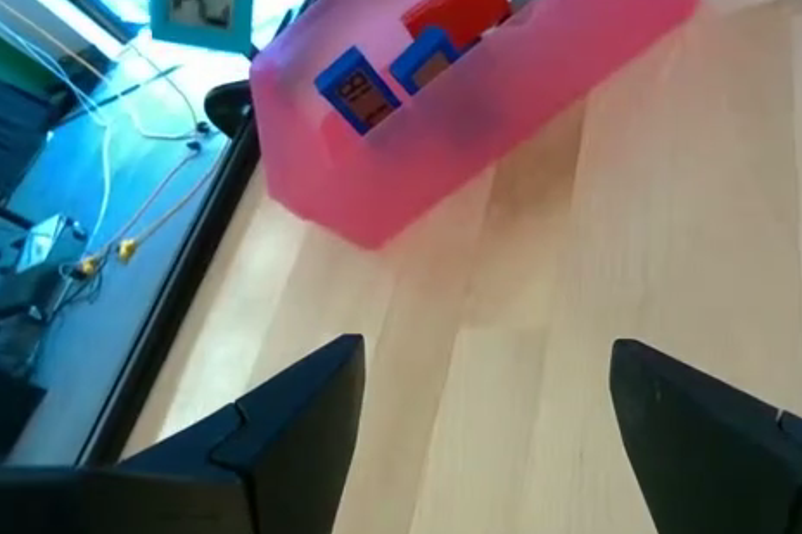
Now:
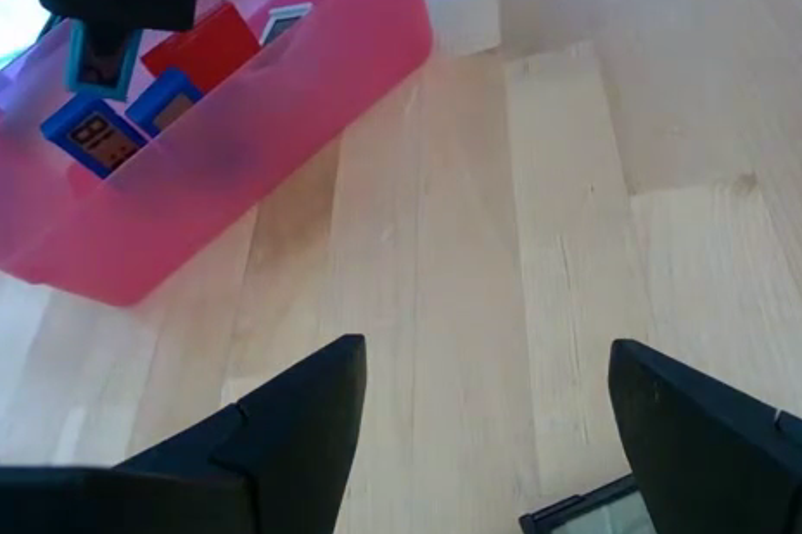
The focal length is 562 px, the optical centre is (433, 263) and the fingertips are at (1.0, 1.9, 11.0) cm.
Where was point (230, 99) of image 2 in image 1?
[487, 57]
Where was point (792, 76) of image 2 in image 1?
out of view
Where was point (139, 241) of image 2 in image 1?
[389, 190]
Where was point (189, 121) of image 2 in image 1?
[444, 81]
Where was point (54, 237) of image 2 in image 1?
[322, 182]
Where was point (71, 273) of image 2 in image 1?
[333, 214]
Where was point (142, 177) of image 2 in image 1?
[399, 133]
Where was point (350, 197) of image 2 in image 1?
[595, 160]
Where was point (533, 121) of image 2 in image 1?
out of view
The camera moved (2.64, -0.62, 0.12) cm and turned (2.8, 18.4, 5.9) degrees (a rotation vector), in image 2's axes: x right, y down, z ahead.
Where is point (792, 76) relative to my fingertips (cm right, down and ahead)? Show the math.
Same point in image 1: out of view, so can't triangulate
Estimated depth ≈ 23.1 cm
Right of the camera ≈ 14.9 cm
Down from the camera ≈ -7.8 cm
From the fingertips = (right, down, depth) - fingertips = (14.9, -7.8, 23.1) - (1.0, 1.9, 11.0) = (13.9, -9.7, 12.1) cm
Between the fingers? no
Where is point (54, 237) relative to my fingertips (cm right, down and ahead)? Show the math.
Same point in image 1: (322, 182)
Lens distortion: too large to triangulate
Estimated depth ≈ 24.9 cm
Right of the camera ≈ -17.0 cm
Down from the camera ≈ -1.1 cm
From the fingertips = (right, down, depth) - fingertips = (-17.0, -1.1, 24.9) - (1.0, 1.9, 11.0) = (-18.0, -3.0, 13.9) cm
Between the fingers? no
